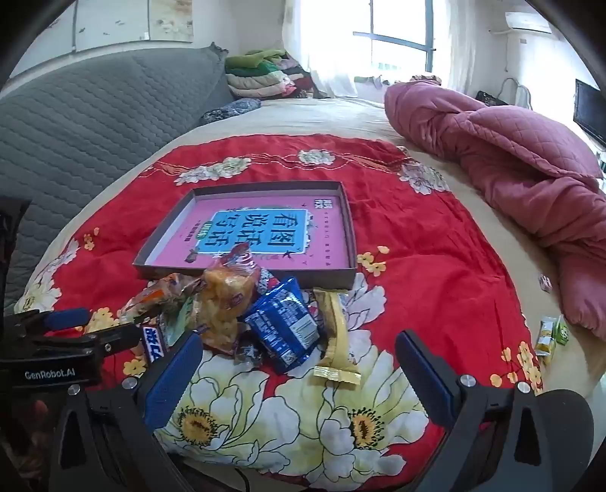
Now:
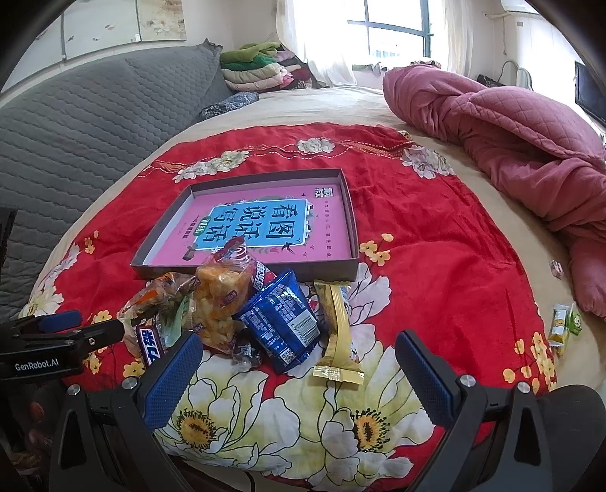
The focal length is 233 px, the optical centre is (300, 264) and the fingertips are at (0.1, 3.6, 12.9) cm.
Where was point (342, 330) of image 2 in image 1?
[341, 334]
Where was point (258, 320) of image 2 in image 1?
[262, 322]
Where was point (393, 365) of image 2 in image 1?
[387, 368]
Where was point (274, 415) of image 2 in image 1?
[275, 413]
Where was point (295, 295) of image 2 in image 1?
[298, 300]
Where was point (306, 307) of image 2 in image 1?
[308, 312]
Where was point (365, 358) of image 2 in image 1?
[361, 360]
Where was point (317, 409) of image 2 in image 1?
[316, 407]
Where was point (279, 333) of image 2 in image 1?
[281, 336]
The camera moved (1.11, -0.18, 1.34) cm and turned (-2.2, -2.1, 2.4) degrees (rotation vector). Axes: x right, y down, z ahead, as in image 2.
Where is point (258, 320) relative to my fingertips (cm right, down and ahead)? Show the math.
In image 1: (262, 322)
Lens distortion: small
Corrected for the turn = (262, 322) rotated by (2.2, 2.1, -2.4) degrees = (273, 314)
Parallax in x = 273 - 258 = 15 px
Pixels from centre = 273 - 300 = -27 px
Depth = (focal length * move right - pixels from centre * move ahead) / parallax = (233 * 1.11 - (-27) * 1.34) / 15 = (258.63 - (-36.18)) / 15 = 294.81 / 15 = 19.7 cm
Right of the camera: about -3.7 cm
Down from the camera: about 4.8 cm
Offset = (right, down, depth) - fingertips = (-3.7, 4.8, 19.7) - (0.1, 3.6, 12.9) = (-3.8, 1.2, 6.8) cm
Between the fingers? no
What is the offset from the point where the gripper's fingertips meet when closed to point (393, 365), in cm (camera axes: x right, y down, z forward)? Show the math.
In image 1: (387, 368)
Lens distortion: large, but it mostly cancels out here
Corrected for the turn = (387, 368) rotated by (2.2, 2.1, -2.4) degrees = (399, 355)
Parallax in y = 355 - 365 = -10 px
Pixels from centre = 355 - 264 = 91 px
Depth = (focal length * move down - pixels from centre * move ahead) / parallax = (233 * (-0.18) - 91 * 1.34) / (-10) = (-41.94 - 121.94) / (-10) = -163.88 / (-10) = 16.4 cm
Right of the camera: about 7.5 cm
Down from the camera: about 8.1 cm
Offset = (right, down, depth) - fingertips = (7.5, 8.1, 16.4) - (0.1, 3.6, 12.9) = (7.4, 4.5, 3.5) cm
Between the fingers? no
